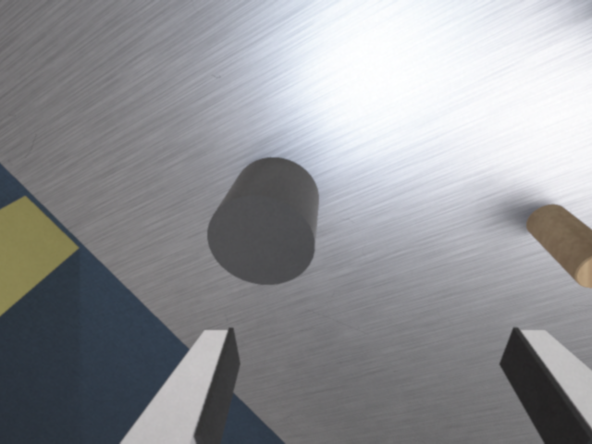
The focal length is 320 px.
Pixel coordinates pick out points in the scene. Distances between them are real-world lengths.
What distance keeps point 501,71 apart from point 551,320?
0.166 meters

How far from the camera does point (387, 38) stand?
13.0 centimetres

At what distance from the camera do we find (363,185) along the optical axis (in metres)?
0.165

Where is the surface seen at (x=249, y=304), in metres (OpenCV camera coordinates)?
(-0.031, 0.056, 0.219)

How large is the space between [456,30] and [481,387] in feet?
0.819

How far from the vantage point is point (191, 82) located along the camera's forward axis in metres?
0.148

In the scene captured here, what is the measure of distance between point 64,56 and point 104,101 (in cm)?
2.2

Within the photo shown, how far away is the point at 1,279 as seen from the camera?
2.819ft

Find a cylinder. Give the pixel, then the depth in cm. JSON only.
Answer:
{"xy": [266, 223], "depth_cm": 13.2}

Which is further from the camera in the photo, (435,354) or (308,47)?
(435,354)

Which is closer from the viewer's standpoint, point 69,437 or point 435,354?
point 435,354

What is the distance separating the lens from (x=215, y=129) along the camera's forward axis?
158 mm

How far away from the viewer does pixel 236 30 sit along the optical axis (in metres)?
0.136

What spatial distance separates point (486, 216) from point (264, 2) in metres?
0.148

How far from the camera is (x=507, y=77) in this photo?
13.2 cm

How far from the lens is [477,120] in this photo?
0.468 ft

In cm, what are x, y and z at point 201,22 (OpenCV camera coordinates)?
(-3.9, -8.3, 13.5)

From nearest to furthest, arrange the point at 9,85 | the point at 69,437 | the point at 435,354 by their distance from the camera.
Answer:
the point at 9,85 < the point at 435,354 < the point at 69,437
